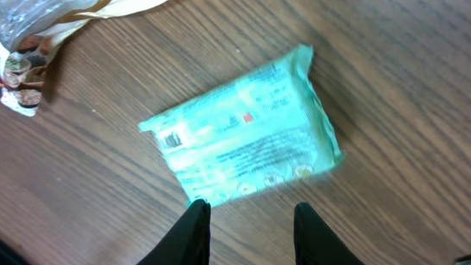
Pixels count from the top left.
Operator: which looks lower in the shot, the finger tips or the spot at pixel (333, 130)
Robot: the finger tips
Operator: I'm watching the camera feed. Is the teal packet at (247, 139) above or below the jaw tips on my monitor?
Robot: above
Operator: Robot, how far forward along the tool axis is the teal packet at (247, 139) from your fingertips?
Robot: 2.4 in
